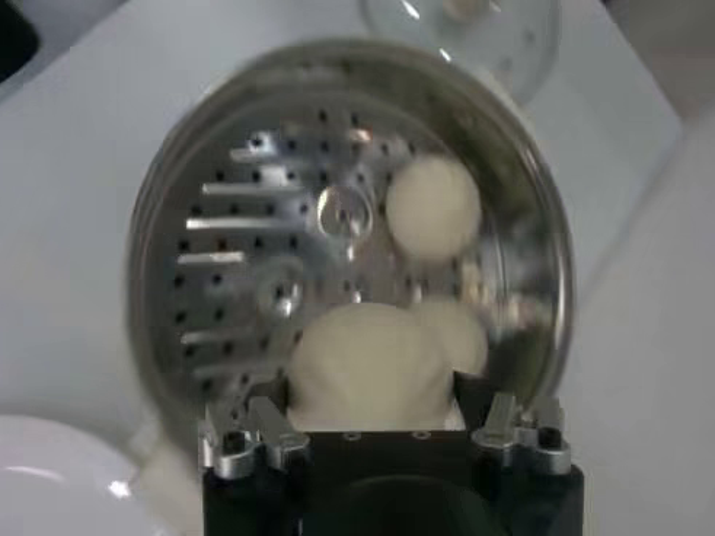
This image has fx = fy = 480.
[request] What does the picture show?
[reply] A black gripper holds a pale, rounded object over a metal steamer pot with two more pale, rounded objects inside, on a white surface.
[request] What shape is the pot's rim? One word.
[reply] Round
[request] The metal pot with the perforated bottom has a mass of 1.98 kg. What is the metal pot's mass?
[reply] The metal pot's mass is 1.98 kg.
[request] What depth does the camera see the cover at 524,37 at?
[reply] 24.7 inches.
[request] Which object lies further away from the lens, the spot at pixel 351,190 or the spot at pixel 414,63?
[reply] The spot at pixel 351,190.
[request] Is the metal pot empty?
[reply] No, there are pale, rounded objects in it.
